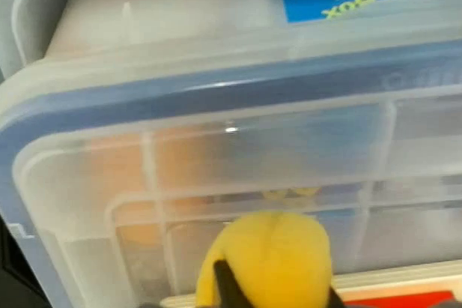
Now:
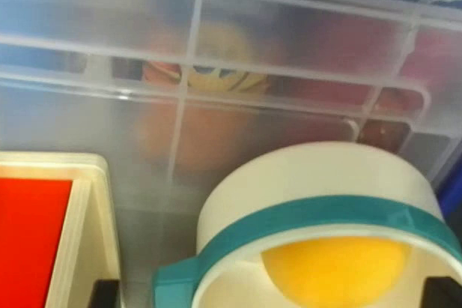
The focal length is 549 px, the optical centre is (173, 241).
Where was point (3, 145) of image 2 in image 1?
[361, 266]
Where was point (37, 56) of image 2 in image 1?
[433, 182]
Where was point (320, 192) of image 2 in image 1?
out of view
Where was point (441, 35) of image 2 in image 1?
out of view
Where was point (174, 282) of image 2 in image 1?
out of view
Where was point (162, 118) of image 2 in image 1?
out of view
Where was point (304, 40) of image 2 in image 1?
out of view
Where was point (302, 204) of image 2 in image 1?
out of view
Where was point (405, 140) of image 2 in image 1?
out of view
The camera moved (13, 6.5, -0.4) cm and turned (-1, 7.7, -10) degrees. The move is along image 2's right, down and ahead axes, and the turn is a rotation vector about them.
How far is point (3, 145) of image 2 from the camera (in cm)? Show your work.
Match in image 1: (361, 266)
Lens distortion: small
Corrected for the turn = (361, 266) rotated by (1, -7.7, 10) degrees = (276, 281)
Disparity in x = 276 - 3 = 273 px
Pixels from centre = 276 - 173 = 103 px
Depth = (focal length * move right - pixels from centre * move ahead) / disparity = (549 * 13 - 103 * (-0.4)) / 273 = (7137 - (-41.2)) / 273 = 7178.2 / 273 = 26.3 cm
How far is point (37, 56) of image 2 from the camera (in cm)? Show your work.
Match in image 1: (433, 182)
Lens distortion: small
Corrected for the turn = (433, 182) rotated by (1, -7.7, 10) degrees = (355, 213)
Disparity in x = 355 - 37 = 318 px
Pixels from centre = 355 - 173 = 182 px
Depth = (focal length * move right - pixels from centre * move ahead) / disparity = (549 * 13 - 182 * (-0.4)) / 318 = (7137 - (-72.8)) / 318 = 7209.8 / 318 = 22.7 cm
